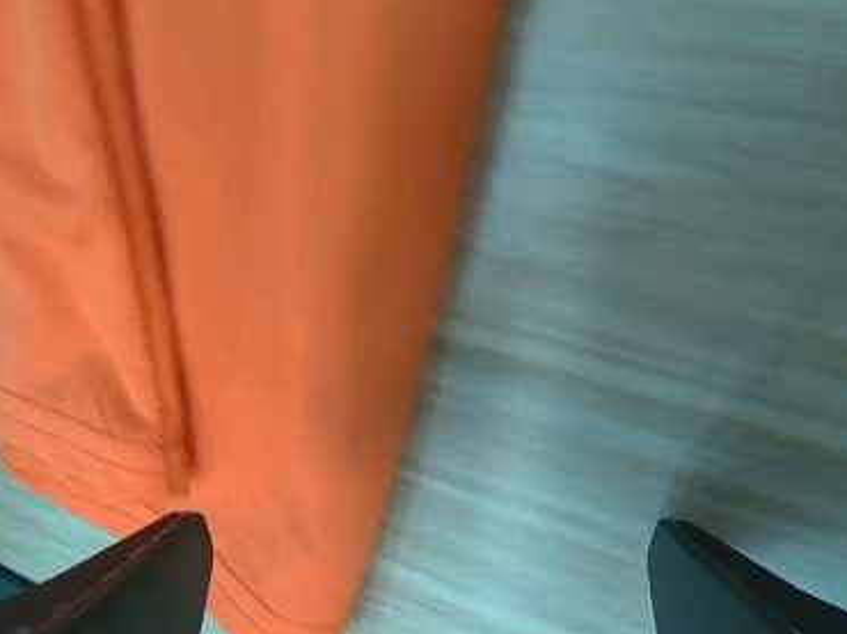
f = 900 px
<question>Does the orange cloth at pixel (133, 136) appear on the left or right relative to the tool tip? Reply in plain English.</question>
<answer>Relative to the end effector, the orange cloth at pixel (133, 136) falls on the left.</answer>
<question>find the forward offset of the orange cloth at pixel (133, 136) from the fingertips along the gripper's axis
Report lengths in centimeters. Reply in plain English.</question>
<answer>The forward offset of the orange cloth at pixel (133, 136) from the gripper's fingertips along the gripper's axis is 6.3 cm.</answer>
